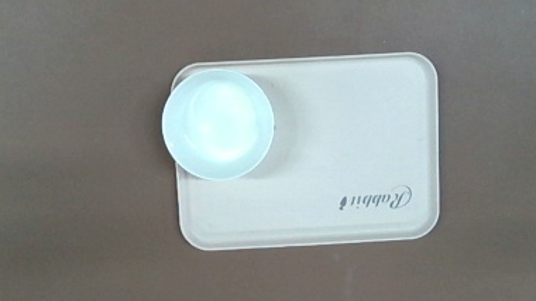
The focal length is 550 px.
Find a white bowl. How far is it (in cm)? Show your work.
Location: (217, 112)
Opposite edges: (162, 125), (274, 125)
Size in the image = 274 − 162 = 112 px
Real size ≈ 12.0 cm
Depth = focal length × real size ÷ size in the image = 550 × 12.0 ÷ 112 = 58.9 cm
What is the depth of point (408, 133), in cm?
63.7
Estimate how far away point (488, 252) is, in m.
0.655
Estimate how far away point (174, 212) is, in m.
0.646
